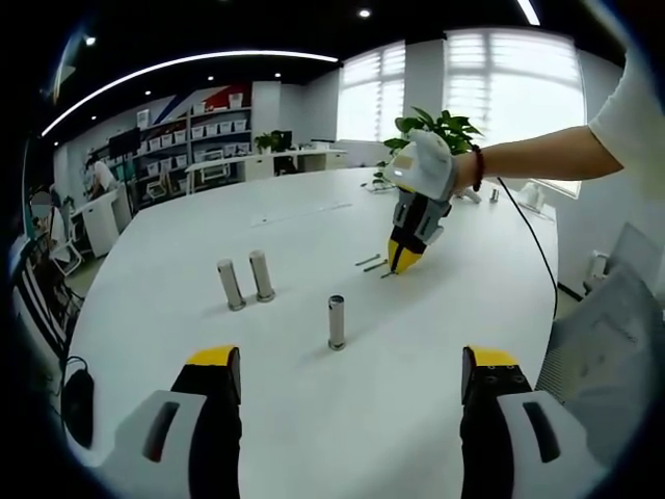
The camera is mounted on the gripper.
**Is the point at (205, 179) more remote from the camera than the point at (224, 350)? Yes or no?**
Yes

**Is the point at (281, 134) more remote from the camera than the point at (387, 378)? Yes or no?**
Yes

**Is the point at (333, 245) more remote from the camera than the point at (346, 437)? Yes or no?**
Yes

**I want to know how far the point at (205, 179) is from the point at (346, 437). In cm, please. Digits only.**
432

